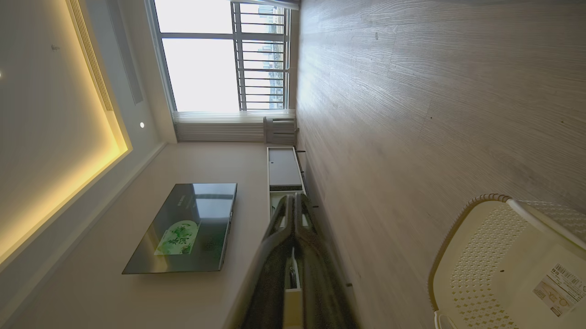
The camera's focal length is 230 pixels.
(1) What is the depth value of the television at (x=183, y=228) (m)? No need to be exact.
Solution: That's 2.12 metres.
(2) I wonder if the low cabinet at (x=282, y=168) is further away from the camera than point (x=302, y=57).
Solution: No.
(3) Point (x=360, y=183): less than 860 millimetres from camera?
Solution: No.
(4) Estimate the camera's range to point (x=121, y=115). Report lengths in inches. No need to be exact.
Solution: Estimated at 124 inches.
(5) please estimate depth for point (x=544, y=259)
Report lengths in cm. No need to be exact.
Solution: Looks like 37 centimetres.
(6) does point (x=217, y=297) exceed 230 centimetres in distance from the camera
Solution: No.
